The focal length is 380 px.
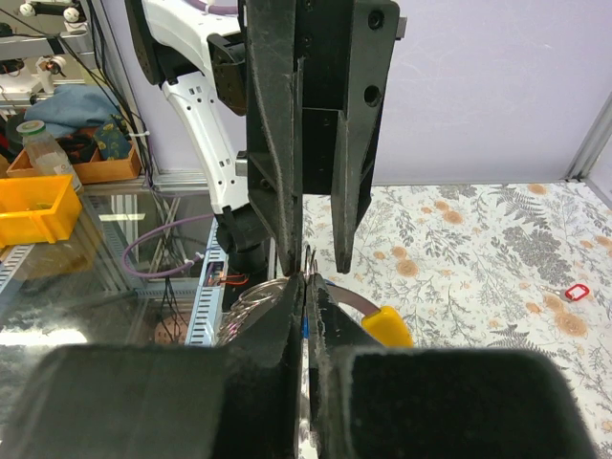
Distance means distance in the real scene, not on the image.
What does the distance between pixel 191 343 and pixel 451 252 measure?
479 millimetres

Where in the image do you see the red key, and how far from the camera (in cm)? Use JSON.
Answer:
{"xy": [574, 292], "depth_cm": 62.7}

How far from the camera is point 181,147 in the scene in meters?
0.843

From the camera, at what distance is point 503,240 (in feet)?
2.361

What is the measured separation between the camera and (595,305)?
0.610 m

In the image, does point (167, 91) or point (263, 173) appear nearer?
point (263, 173)

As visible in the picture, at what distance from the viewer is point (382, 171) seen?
90.3 cm

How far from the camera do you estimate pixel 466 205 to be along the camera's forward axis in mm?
795

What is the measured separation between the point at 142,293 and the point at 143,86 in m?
0.409

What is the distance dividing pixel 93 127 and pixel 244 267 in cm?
58.8

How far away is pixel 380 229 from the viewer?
741mm

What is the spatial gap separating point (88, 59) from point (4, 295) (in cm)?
44.1

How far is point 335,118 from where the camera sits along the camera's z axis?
0.188 m

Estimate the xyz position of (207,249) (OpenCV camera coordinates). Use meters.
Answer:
(-0.191, 0.029, 0.707)

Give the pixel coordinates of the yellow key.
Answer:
(382, 326)

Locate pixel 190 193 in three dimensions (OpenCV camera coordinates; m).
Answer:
(-0.269, -0.091, 0.847)

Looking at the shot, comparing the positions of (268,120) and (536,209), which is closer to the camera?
(268,120)

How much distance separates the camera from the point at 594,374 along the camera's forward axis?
1.720 ft
